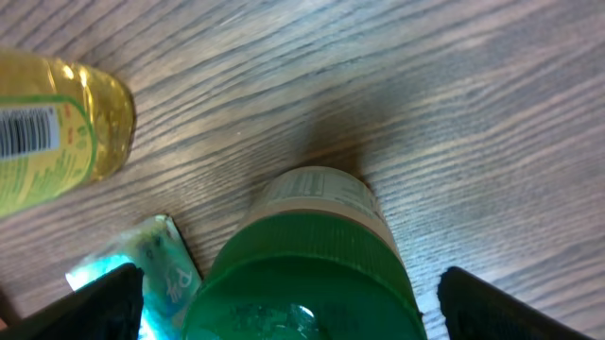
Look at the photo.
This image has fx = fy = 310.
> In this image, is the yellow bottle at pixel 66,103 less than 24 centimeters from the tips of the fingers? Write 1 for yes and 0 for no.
1
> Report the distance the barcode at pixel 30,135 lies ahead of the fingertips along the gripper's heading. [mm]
26 millimeters.
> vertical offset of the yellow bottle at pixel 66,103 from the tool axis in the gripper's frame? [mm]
Up by 45 millimeters.
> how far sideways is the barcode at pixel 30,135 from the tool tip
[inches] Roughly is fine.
Left by 4 inches.
